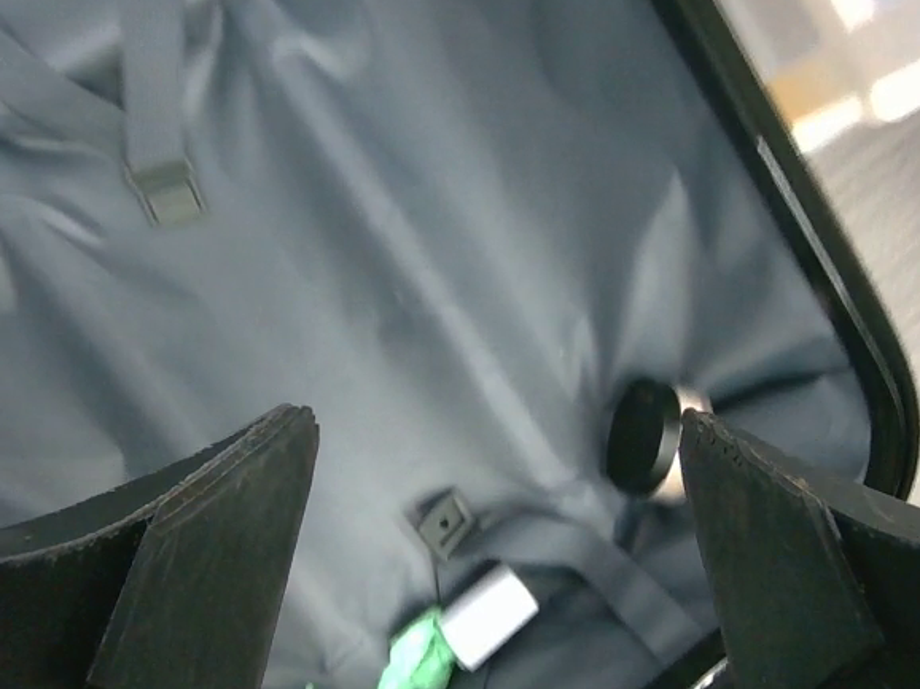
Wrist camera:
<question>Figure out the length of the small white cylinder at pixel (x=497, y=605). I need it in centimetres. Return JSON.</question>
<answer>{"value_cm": 4.7}</answer>
